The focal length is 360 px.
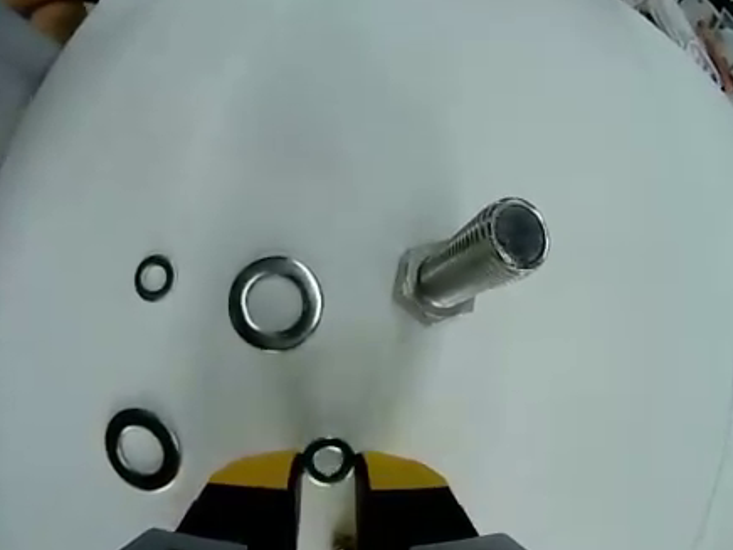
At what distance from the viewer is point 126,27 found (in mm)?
151

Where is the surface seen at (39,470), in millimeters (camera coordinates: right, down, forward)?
(-152, 92, 95)

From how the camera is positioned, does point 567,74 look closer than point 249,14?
No

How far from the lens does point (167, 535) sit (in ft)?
0.169

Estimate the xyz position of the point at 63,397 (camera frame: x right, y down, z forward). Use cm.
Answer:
(-13.0, 5.3, 10.6)

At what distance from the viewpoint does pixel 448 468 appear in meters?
0.126

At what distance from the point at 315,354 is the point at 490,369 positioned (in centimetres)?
7.1

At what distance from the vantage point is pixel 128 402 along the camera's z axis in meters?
0.112

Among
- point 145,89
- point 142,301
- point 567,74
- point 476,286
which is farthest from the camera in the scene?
point 567,74

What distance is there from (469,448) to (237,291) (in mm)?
111

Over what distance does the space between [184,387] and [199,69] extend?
15.5 cm

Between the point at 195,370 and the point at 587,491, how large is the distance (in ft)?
0.645

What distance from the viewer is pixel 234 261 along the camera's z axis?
131 mm

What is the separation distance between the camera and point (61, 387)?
10.7cm

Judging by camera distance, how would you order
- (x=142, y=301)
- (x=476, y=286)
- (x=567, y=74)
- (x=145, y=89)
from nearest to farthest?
(x=476, y=286)
(x=142, y=301)
(x=145, y=89)
(x=567, y=74)

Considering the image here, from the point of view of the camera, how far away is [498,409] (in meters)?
0.134

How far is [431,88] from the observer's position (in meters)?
0.162

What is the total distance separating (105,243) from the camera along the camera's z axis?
0.124m

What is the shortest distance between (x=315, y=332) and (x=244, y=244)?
0.044m

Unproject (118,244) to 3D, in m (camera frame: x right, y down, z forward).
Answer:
(-0.104, -0.015, 0.125)

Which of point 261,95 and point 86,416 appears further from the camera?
point 261,95

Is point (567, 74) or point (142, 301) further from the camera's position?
point (567, 74)

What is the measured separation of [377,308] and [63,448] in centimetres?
15.5
